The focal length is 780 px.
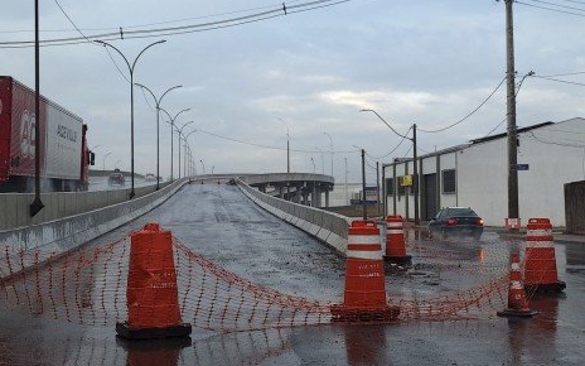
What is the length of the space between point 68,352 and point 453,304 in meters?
5.58

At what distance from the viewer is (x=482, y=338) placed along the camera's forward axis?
8.55m

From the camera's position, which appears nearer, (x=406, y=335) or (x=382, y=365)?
(x=382, y=365)

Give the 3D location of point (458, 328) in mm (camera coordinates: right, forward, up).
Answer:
(1976, 9244, -1734)

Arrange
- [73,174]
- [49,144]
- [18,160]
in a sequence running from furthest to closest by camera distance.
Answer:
[73,174] → [49,144] → [18,160]

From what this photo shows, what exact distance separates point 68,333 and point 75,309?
1.86 m

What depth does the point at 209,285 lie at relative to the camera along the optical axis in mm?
13518

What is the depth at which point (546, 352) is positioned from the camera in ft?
25.5

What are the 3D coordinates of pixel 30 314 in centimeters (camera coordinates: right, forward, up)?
(-355, 1066, -179)

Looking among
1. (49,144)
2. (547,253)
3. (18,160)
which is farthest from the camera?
(49,144)

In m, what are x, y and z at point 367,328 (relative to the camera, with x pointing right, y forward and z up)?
(0.89, 9.26, -1.73)

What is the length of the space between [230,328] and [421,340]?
2.34m

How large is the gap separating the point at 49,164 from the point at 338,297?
2579 centimetres

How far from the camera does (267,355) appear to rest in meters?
7.82

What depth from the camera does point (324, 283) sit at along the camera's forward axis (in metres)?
14.1

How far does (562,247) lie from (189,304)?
17.0 m

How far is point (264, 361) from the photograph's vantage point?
7.52m

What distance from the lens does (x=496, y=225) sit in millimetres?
55160

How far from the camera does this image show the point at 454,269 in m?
16.9

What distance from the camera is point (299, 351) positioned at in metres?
8.00

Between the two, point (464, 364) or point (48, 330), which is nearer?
point (464, 364)

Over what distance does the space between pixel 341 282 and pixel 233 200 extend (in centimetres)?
4804

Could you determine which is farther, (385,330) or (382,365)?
(385,330)
